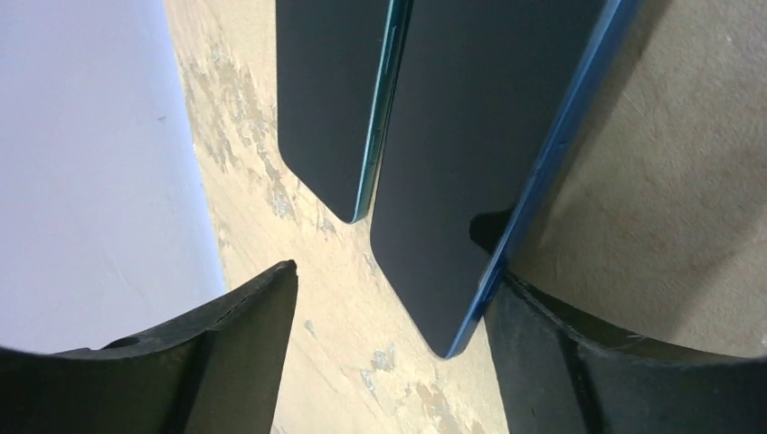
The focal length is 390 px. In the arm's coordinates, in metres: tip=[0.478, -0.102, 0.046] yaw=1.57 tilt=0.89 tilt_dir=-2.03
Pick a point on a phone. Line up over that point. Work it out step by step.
Phone: at (504, 65)
Spot straight below the gripper: (429, 268)
Offset right in the image ≈ 0.027 m
Offset up in the image ≈ 0.080 m
Image right, in the arm's axes = (cos(yaw), sin(yaw)) = (cos(1.57), sin(1.57)) = (0.001, 1.000)
Image up, in the arm's axes = (-sin(yaw), cos(yaw)) = (-1.000, 0.001)
Move = offset right · image right + offset up · image up = 0.027 · (0.001, 1.000) + 0.080 · (-1.000, 0.001) = (-0.080, 0.027) m
New position = tip + move = (0.478, -0.102) + (-0.080, 0.027) = (0.398, -0.075) m
Length of the move = √((-0.080)² + 0.027²) = 0.084 m
Already lined up (within 0.02 m)? 0.084 ≥ 0.02, so no
